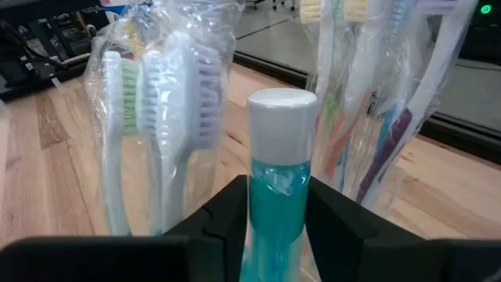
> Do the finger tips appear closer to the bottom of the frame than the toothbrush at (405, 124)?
yes
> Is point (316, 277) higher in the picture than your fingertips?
no
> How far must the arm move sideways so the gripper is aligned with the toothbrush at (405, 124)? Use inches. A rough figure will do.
2 right
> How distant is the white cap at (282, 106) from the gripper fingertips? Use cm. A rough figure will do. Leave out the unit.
5
